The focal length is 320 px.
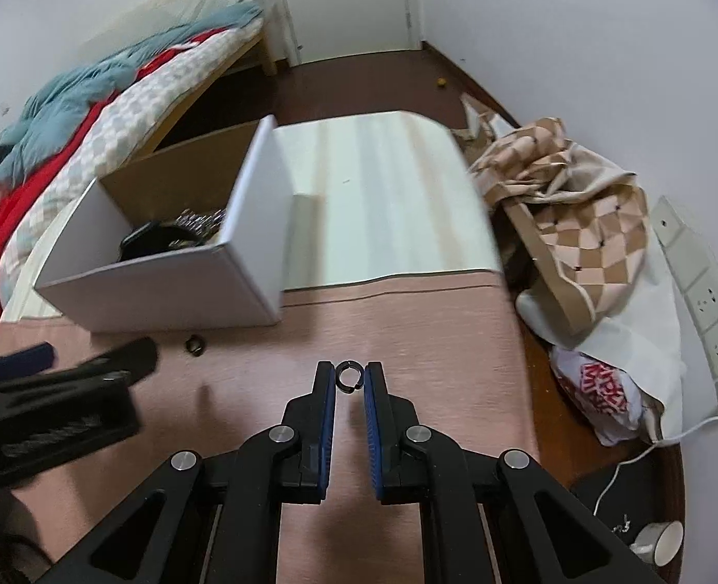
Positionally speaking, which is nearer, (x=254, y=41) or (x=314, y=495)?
(x=314, y=495)

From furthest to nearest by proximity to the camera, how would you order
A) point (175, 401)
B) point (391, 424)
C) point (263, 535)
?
1. point (175, 401)
2. point (391, 424)
3. point (263, 535)

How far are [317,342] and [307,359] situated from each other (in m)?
0.011

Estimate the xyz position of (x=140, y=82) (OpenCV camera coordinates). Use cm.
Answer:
(-64.3, -62.3, 62.6)

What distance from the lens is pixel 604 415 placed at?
39.3cm

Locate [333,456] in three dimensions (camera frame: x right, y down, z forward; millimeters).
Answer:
(-12, 78, 137)

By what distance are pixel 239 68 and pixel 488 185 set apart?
86.84 inches

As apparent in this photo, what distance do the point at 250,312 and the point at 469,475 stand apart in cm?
13.9

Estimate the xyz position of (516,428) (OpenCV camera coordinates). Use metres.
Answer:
(0.079, 0.068, 0.135)

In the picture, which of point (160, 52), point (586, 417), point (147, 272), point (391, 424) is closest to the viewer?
point (391, 424)

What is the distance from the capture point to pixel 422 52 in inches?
67.85

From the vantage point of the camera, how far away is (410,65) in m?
1.561

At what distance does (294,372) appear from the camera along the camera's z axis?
163mm

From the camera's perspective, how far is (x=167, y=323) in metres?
0.177

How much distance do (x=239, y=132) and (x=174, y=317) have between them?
13.3 cm

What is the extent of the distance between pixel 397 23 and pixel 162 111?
73.27 inches

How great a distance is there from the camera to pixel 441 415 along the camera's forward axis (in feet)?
0.467

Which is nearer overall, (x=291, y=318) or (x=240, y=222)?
(x=240, y=222)

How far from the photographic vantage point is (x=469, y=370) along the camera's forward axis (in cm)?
15.3

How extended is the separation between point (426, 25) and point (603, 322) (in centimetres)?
215.3

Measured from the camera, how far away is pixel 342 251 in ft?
0.669

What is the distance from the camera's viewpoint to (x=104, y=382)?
0.233 feet

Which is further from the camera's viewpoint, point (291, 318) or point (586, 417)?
point (586, 417)
